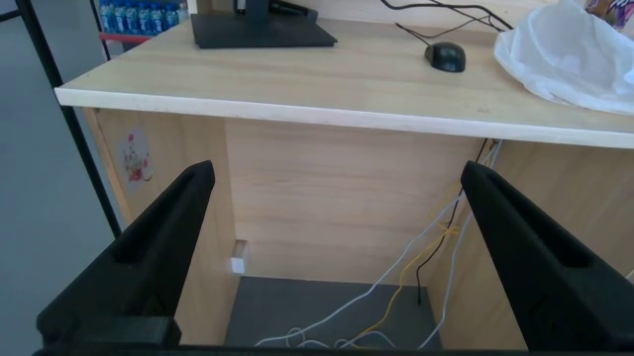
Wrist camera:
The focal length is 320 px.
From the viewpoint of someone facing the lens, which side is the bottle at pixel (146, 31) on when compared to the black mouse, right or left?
Right.
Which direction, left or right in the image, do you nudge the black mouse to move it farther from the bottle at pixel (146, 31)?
Right.
